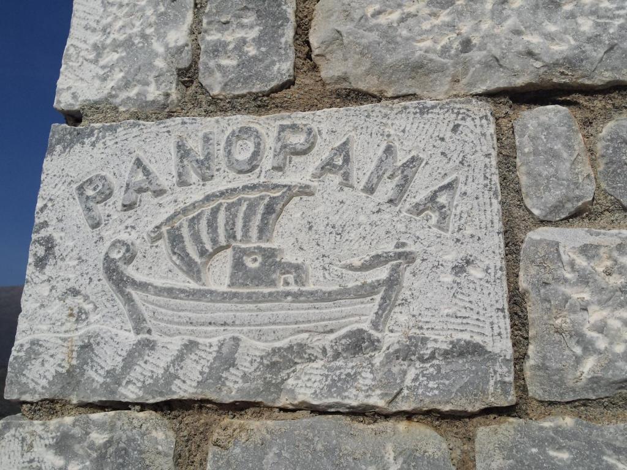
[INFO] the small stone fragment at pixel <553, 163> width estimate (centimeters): 7.8
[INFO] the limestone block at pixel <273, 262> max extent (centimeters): 53.0
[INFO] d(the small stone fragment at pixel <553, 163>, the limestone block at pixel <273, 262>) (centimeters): 32.8
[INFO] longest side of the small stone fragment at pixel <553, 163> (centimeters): 12.5
